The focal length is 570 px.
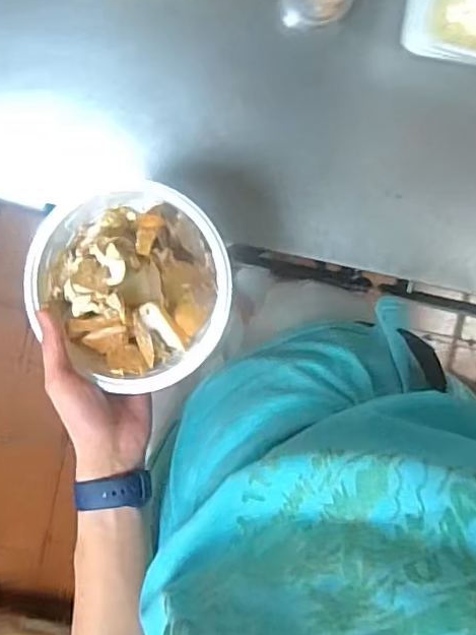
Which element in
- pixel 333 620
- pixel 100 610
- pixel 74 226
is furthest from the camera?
pixel 74 226

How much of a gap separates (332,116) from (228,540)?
1.524ft

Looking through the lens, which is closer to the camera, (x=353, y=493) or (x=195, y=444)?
(x=353, y=493)

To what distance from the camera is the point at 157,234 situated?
0.466 meters

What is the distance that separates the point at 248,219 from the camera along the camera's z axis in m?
0.656

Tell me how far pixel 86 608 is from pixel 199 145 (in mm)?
454

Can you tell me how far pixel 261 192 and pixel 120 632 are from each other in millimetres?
434

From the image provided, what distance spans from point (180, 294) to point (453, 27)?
1.203ft

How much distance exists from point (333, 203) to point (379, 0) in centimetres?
23.5

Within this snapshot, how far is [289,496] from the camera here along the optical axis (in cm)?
35.7

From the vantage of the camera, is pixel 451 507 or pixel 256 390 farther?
pixel 256 390

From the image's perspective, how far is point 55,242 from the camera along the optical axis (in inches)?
18.98

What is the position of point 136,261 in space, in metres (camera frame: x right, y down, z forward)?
(-0.086, -0.049, 0.474)

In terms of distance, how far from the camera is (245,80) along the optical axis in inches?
24.58

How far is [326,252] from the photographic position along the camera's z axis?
654mm

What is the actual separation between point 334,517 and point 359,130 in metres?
0.454

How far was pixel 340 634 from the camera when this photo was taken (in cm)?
27.4

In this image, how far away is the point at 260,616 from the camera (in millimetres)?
302

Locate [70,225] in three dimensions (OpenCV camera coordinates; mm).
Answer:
(-146, -82, 482)

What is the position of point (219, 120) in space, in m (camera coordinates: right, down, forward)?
(-0.021, -0.227, 0.632)

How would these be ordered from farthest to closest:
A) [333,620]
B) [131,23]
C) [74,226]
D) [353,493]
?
[131,23] → [74,226] → [353,493] → [333,620]

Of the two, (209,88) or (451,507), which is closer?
(451,507)

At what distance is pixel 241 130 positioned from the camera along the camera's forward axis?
63.6 cm
